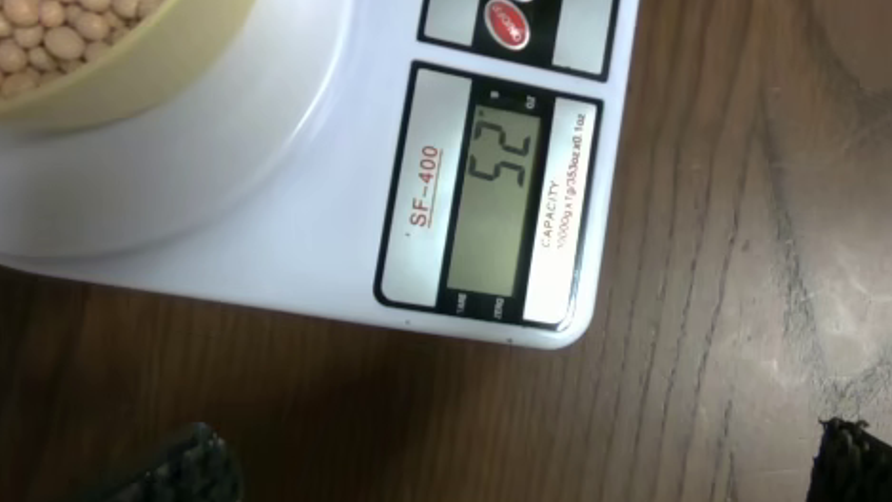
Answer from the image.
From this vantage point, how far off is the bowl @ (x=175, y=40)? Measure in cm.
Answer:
Estimated at 11.8 cm.
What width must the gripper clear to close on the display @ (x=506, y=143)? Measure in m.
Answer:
Roughly 0.019 m.
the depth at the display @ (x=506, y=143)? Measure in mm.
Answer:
It's 176 mm away.
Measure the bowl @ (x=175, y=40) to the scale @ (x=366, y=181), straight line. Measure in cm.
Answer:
Around 5.8 cm, point to point.
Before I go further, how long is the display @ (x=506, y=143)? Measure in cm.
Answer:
Probably 5.1 cm.
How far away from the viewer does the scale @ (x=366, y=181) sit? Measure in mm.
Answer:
Looks like 167 mm.
